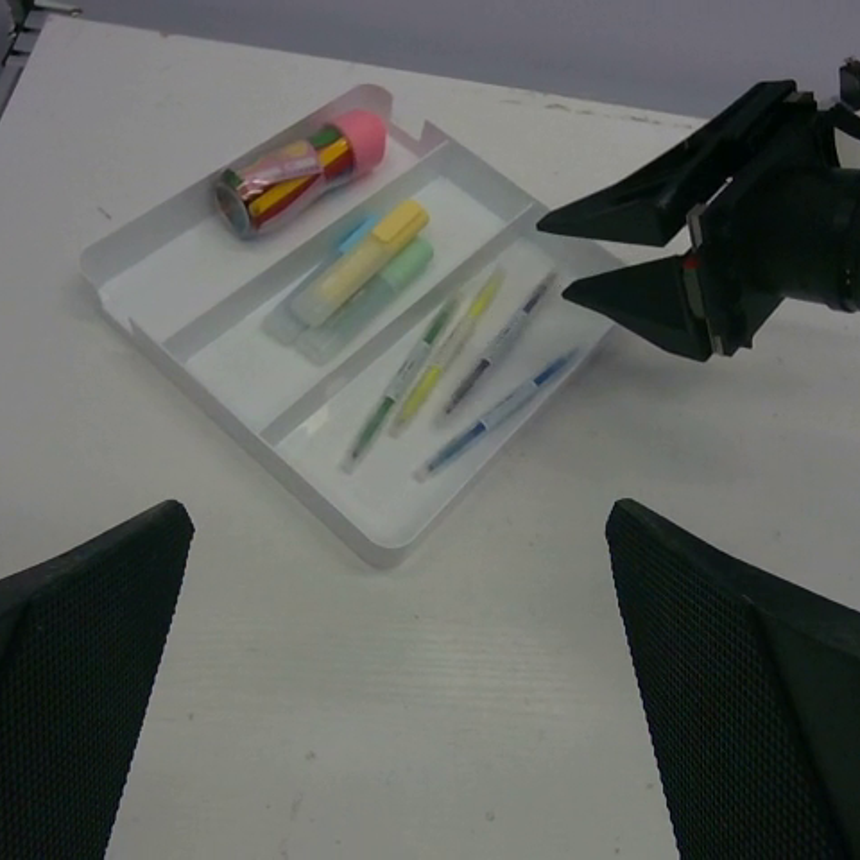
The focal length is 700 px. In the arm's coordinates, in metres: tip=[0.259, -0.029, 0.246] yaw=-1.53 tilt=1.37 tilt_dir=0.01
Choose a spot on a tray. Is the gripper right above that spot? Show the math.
Tray: pixel (131, 305)
Going straight down, the gripper lands at: (344, 717)
Error right in the picture ≈ -0.145 m
Error up in the picture ≈ 0.238 m
Picture right, in the arm's axes = (cos(yaw), sin(yaw)) = (cos(-1.53), sin(-1.53)) = (0.041, -0.999)
Picture up, in the arm's axes = (-sin(yaw), cos(yaw)) = (0.999, 0.041)
Move = error right × picture right + error up × picture up = -0.145 × (0.041, -0.999) + 0.238 × (0.999, 0.041) = (0.232, 0.155) m
New position = tip + move = (0.259, -0.029) + (0.232, 0.155) = (0.491, 0.126) m
Length of the move = √(0.232² + 0.155²) = 0.279 m
Lined up (within 0.02 m)? 0.279 ≥ 0.02, so no
